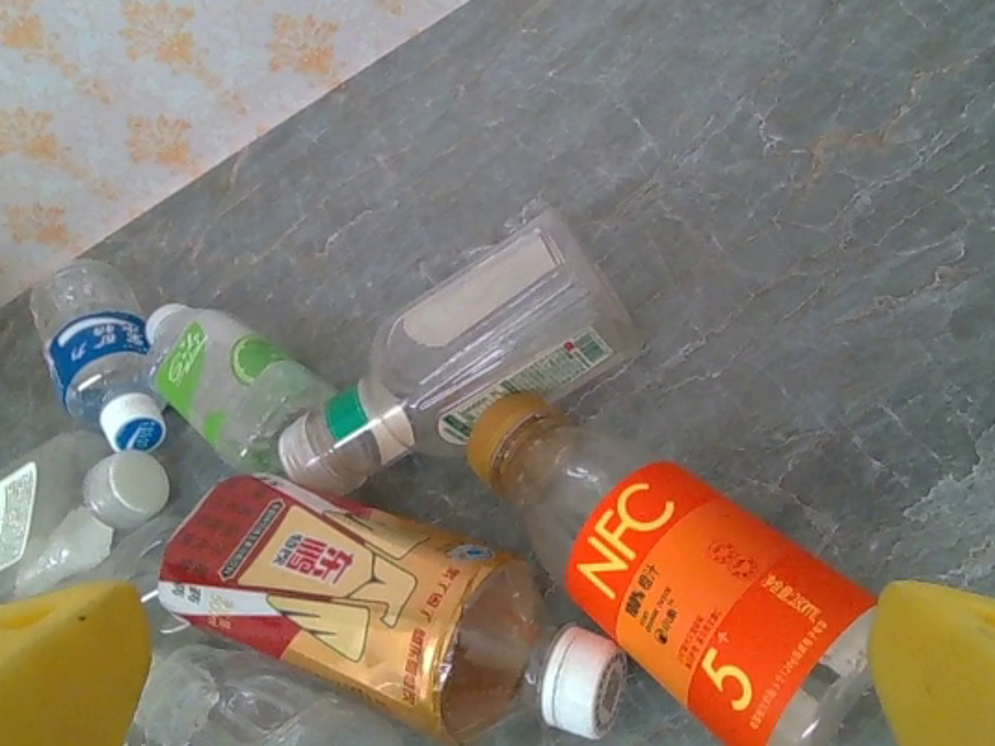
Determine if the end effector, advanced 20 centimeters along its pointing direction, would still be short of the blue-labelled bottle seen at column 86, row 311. yes
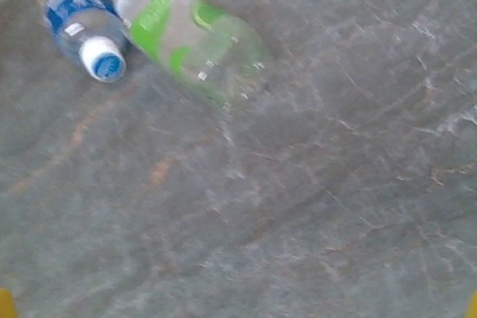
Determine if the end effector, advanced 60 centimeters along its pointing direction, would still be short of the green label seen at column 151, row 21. no
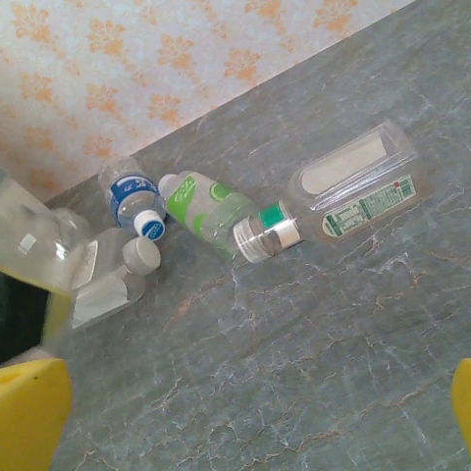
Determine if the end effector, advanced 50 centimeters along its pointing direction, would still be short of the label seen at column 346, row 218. no
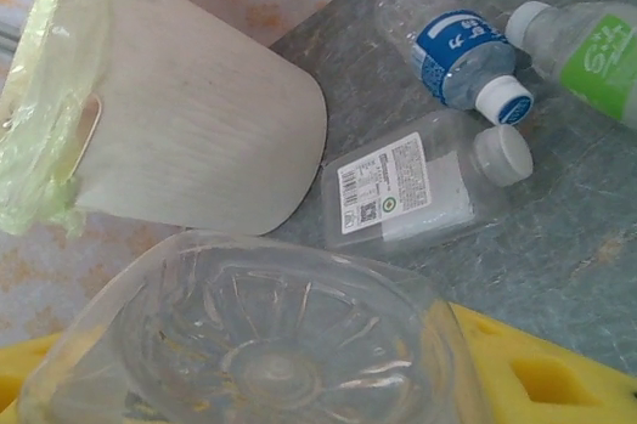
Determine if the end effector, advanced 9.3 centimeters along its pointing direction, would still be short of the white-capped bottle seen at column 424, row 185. yes
